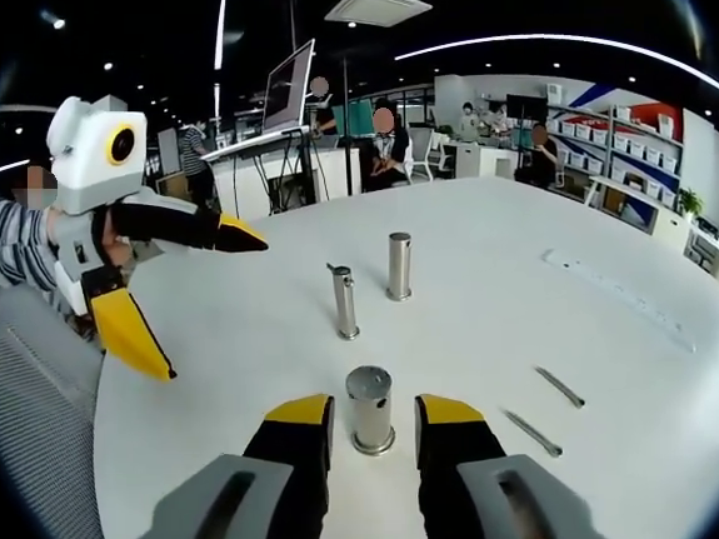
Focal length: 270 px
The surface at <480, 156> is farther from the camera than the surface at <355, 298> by 2585mm.
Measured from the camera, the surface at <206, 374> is 181mm away.
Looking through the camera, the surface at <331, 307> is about 257mm away.
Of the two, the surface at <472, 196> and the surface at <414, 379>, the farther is the surface at <472, 196>.
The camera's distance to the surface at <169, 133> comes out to 3432mm.
